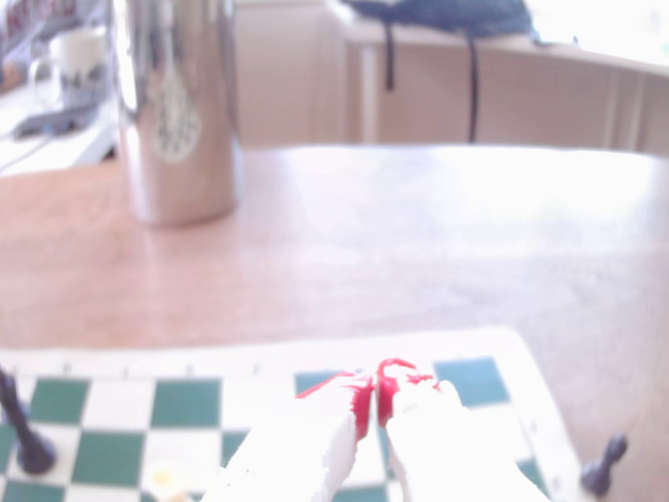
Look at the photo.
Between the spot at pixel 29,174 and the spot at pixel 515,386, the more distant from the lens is the spot at pixel 29,174.
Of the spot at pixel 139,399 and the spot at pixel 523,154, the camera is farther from the spot at pixel 523,154.
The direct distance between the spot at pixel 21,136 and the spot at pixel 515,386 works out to 959 millimeters.
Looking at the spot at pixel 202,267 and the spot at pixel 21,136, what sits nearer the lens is the spot at pixel 202,267.
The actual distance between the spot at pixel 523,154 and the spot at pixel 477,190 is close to 128 millimeters.
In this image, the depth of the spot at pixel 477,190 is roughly 497 millimeters.
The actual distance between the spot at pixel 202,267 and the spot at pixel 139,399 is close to 125 millimeters.
